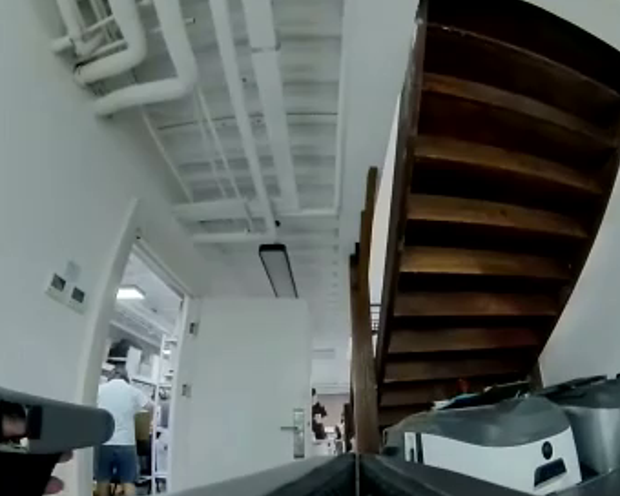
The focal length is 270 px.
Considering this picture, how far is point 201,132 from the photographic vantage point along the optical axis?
158.4cm

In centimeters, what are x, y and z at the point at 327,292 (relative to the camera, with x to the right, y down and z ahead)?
(19.9, 52.9, 327.0)

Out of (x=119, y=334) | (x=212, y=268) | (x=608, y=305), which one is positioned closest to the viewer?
(x=608, y=305)

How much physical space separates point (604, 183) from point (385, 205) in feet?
4.348

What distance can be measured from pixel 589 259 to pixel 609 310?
34.3 centimetres

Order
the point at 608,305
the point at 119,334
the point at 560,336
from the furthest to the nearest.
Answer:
the point at 119,334
the point at 560,336
the point at 608,305

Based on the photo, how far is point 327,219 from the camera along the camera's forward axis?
7.389 feet

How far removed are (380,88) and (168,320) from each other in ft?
12.775

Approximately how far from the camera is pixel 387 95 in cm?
120.8

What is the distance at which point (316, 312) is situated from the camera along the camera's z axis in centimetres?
378.8

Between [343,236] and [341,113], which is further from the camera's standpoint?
[343,236]

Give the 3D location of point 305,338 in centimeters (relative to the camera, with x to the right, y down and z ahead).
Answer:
(-4.6, 64.9, 193.2)

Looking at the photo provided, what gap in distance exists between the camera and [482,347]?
58.04 inches

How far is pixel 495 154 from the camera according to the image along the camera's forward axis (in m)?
1.143

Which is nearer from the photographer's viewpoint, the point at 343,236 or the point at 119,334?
the point at 343,236

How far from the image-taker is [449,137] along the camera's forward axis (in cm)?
119.0

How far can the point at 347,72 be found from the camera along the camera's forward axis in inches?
44.99

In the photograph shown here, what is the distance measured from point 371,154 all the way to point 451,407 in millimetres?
1290

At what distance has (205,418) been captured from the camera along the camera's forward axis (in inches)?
63.62

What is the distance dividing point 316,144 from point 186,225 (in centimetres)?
106.6

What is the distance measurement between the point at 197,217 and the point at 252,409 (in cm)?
133.2

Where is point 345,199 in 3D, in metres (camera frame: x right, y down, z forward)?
(0.217, -0.308, 1.763)

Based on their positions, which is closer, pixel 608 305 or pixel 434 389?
pixel 608 305
